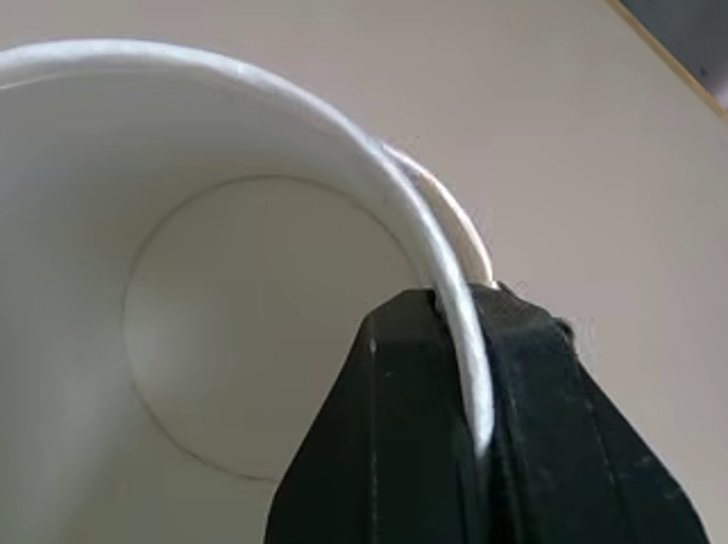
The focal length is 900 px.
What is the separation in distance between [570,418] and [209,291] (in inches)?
3.56

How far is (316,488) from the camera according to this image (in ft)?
0.21

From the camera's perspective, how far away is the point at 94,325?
5.60 inches

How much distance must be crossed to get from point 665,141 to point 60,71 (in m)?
0.22

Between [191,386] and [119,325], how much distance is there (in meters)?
0.02

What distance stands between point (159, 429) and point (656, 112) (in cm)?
17.9

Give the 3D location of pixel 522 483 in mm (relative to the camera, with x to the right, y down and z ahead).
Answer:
(11, 15, 63)

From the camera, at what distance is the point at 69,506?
0.13m

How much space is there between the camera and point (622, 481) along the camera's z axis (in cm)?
6.4

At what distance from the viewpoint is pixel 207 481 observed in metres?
0.15

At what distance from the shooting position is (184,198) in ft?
0.46

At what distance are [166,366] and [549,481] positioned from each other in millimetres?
100

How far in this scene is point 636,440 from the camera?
0.07m

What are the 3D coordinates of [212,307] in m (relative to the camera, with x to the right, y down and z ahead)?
(-0.025, 0.006, 0.149)

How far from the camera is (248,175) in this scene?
13.7 centimetres

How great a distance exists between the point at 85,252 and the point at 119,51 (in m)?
0.07

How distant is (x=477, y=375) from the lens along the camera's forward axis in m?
0.07

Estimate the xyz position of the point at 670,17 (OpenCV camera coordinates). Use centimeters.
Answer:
(14.3, -12.0, 41.7)
